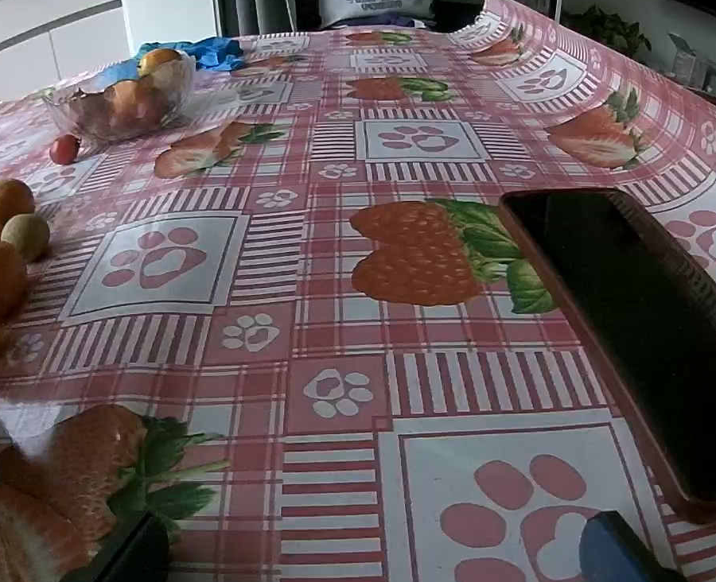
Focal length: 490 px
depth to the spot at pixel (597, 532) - 9 cm
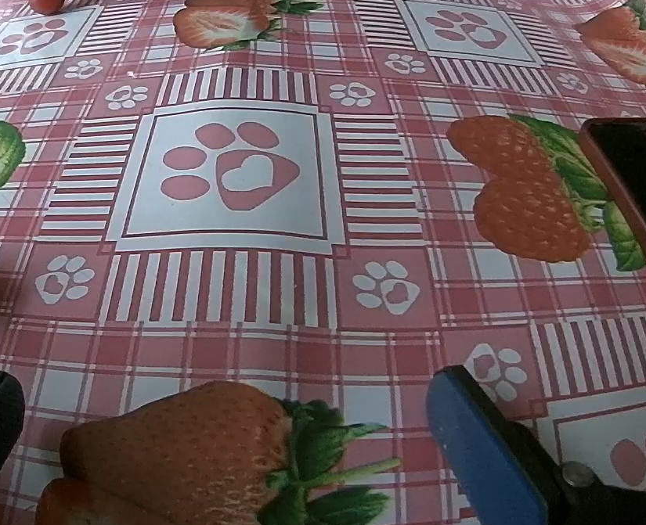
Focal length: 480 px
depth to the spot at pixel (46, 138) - 17 cm
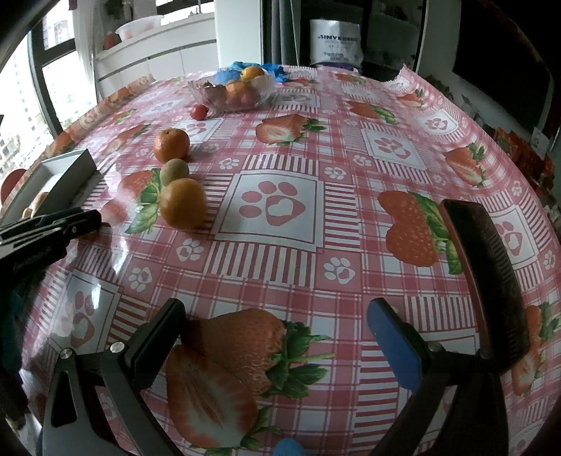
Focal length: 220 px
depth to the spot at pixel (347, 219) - 15 cm
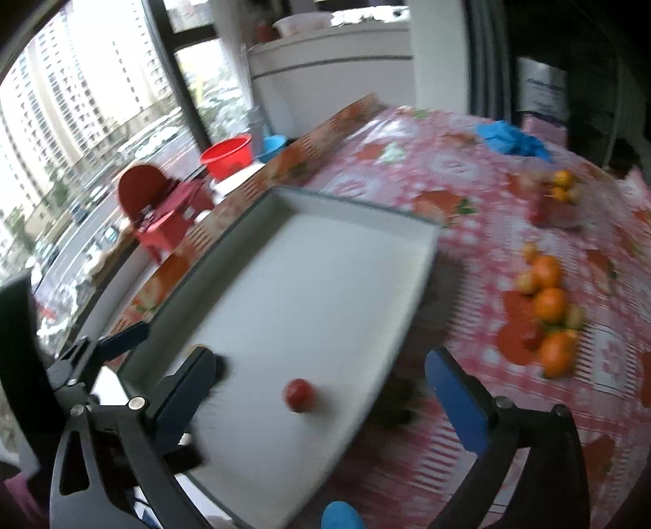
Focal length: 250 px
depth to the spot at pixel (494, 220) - 24 cm
